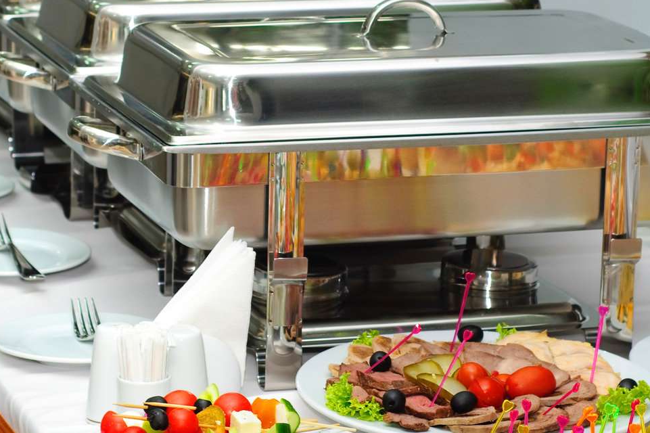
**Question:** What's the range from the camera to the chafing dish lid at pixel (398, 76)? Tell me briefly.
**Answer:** The depth is 206 centimeters.

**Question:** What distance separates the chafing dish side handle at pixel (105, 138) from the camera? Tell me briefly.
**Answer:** It's roughly 206 centimeters from the lens.

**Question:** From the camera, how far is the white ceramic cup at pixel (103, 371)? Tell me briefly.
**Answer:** Roughly 191 centimeters.

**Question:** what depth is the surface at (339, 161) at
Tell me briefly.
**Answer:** The surface at (339, 161) sits about 205 centimeters away.

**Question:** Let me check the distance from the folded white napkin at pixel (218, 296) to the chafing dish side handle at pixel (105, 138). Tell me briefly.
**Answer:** About 19 centimeters, straight-line.

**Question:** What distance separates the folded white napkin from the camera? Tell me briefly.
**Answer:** 199 centimeters, roughly.

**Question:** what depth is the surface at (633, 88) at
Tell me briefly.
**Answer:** Looks like 212 centimeters.

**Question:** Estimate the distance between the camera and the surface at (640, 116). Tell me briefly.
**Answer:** 211 centimeters from the camera.

